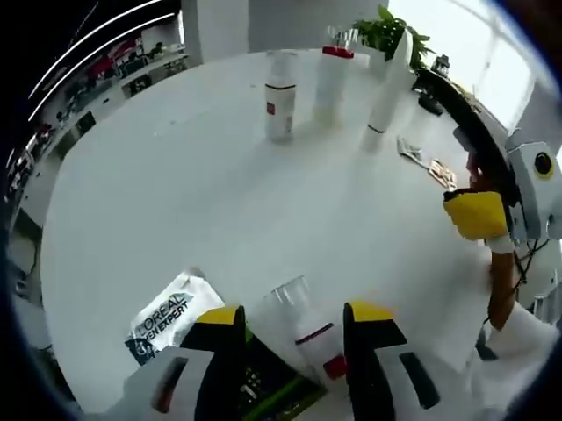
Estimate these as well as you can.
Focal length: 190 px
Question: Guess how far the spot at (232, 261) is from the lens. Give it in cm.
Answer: The camera is 19.1cm from the spot at (232, 261).

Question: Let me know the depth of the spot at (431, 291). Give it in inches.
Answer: 6.7in.

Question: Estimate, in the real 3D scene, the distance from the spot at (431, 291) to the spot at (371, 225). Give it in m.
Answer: Roughly 0.121m in a straight line.

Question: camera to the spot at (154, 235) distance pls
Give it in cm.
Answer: I'd estimate 19.8cm.

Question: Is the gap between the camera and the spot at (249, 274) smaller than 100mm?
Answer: nope

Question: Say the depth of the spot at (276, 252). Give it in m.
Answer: It's roughly 0.198m from the lens.

